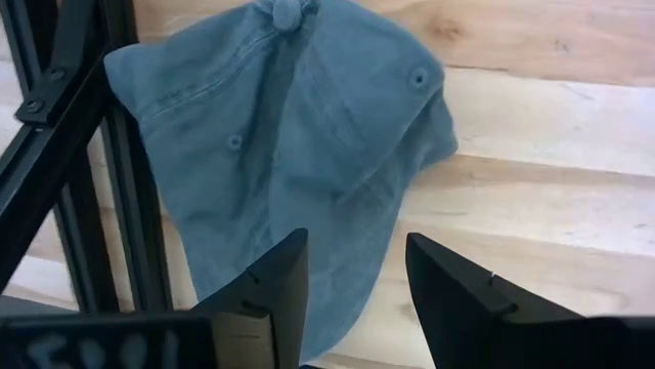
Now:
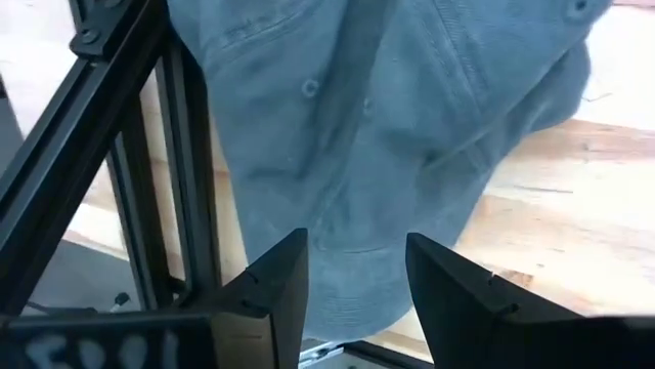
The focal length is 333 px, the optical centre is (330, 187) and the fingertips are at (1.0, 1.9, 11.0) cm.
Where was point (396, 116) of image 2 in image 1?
[297, 165]
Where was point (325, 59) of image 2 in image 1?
[247, 117]
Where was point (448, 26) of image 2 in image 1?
[328, 95]
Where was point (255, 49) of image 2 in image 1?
[185, 113]
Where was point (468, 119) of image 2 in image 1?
[353, 165]
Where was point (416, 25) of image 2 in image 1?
[305, 95]
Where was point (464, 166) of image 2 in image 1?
[372, 199]
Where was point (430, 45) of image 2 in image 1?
[317, 110]
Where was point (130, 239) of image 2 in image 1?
[78, 285]
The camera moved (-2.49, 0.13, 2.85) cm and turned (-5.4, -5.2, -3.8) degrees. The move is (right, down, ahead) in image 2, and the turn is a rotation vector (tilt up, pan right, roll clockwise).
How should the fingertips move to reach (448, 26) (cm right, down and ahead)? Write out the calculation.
Match in image 1: (328, 95)
Lens distortion: small
Without the rotation = (328, 95) rotated by (5.4, 5.2, 3.8) degrees = (366, 61)
Parallax in x = 366 − 448 = -82 px
Pixels from centre = 366 − 330 = 36 px
Depth = (focal length × move right − pixels from centre × move ahead) ÷ parallax = (333 × (-2.49) − 36 × 2.85) ÷ (-82) = (-829.17 − 102.6) ÷ (-82) = -931.77 ÷ (-82) = 11.4 cm
Right of the camera = (x − centre x) × depth ÷ focal length = (448 − 330) × 11.4 ÷ 333 = 4.0 cm
Down from the camera = (y − centre y) × depth ÷ focal length = (26 − 187) × 11.4 ÷ 333 = -5.5 cm
From the fingertips = (right, down, depth) − fingertips = (4.0, -5.5, 11.4) − (1.0, 1.9, 11.0) = (3.0, -7.4, 0.4) cm
If I closed now, would that point be between the fingertips? no
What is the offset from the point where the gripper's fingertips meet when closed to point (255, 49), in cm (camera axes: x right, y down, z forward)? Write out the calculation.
Match in image 1: (185, 113)
Lens distortion: small
Without the rotation = (185, 113) rotated by (5.4, 5.2, 3.8) degrees = (222, 74)
Parallax in x = 222 − 255 = -33 px
Pixels from centre = 222 − 330 = -108 px
Depth = (focal length × move right − pixels from centre × move ahead) ÷ parallax = (333 × (-2.49) − (-108) × 2.85) ÷ (-33) = (-829.17 − (-307.8)) ÷ (-33) = -521.37 ÷ (-33) = 15.8 cm
Right of the camera = (x − centre x) × depth ÷ focal length = (255 − 330) × 15.8 ÷ 333 = -3.6 cm
Down from the camera = (y − centre y) × depth ÷ focal length = (49 − 187) × 15.8 ÷ 333 = -6.5 cm
From the fingertips = (right, down, depth) − fingertips = (-3.6, -6.5, 15.8) − (1.0, 1.9, 11.0) = (-4.6, -8.4, 4.8) cm
If I closed now, would that point be between the fingertips? no
